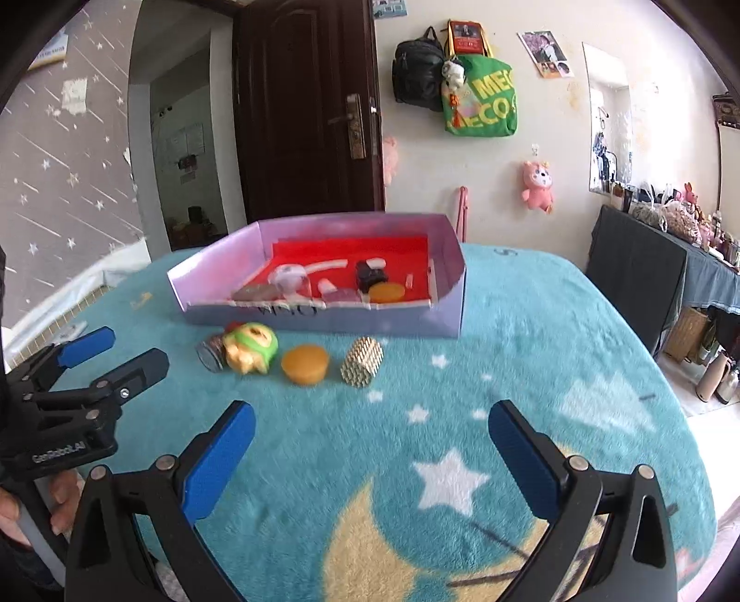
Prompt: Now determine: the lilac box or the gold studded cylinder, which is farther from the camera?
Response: The lilac box.

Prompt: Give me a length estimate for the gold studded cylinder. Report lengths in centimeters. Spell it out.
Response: Four centimetres.

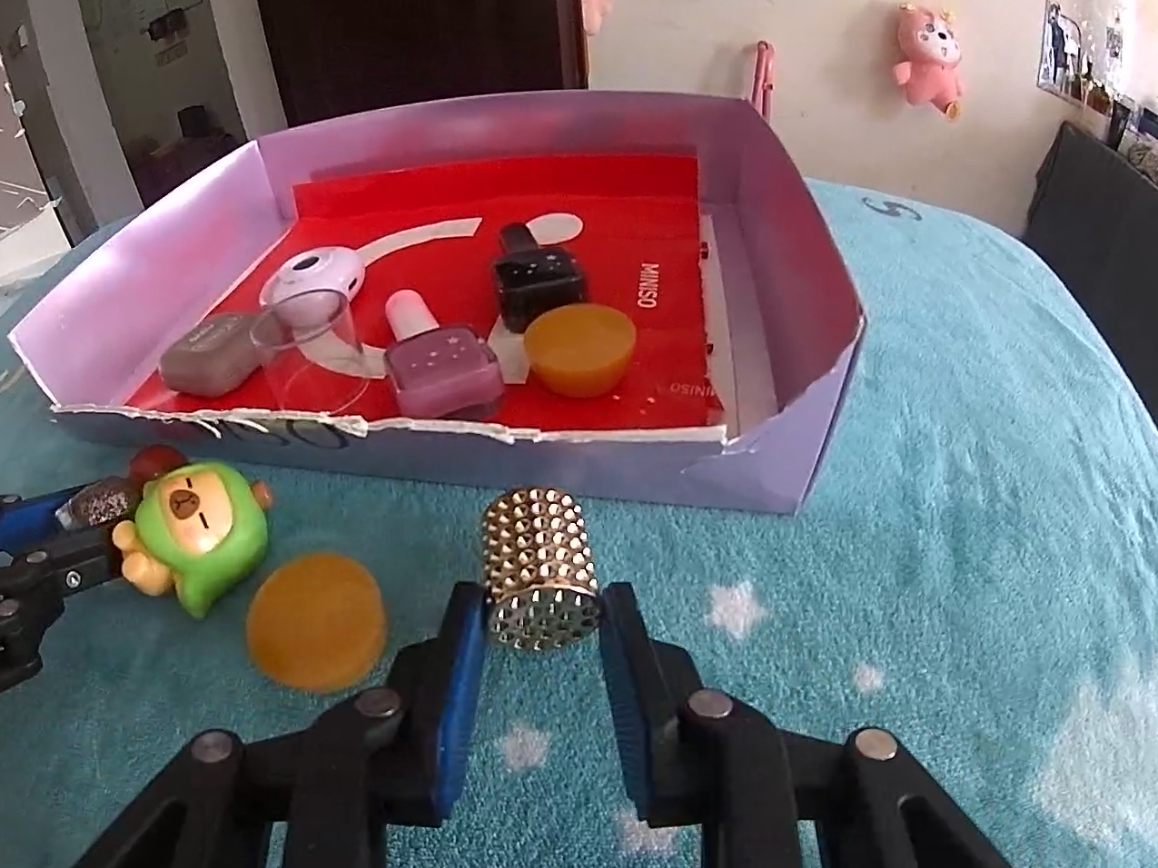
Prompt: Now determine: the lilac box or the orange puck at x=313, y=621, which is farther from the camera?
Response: The lilac box.

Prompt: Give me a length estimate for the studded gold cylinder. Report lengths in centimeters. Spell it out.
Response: Four centimetres.

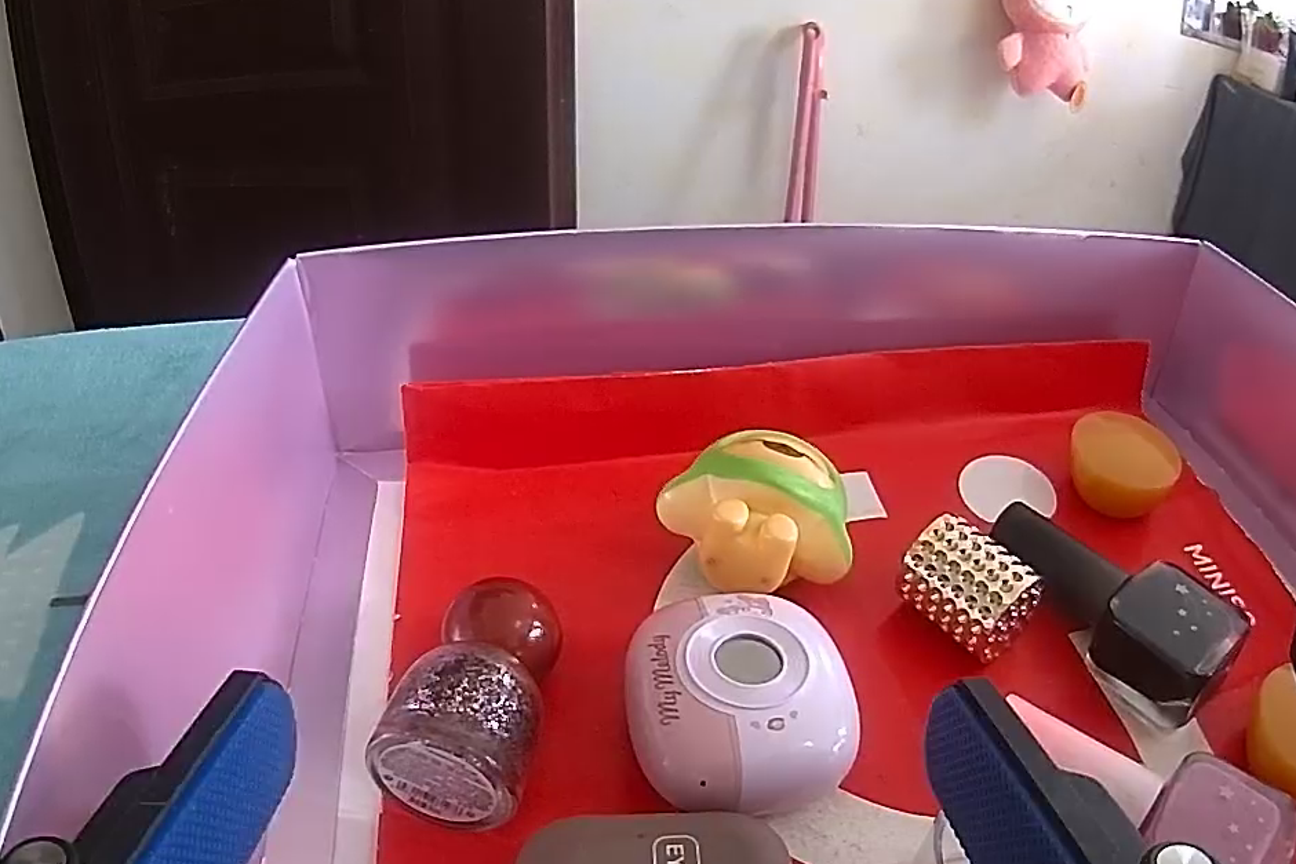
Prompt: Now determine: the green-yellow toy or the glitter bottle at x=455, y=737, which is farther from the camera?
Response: The green-yellow toy.

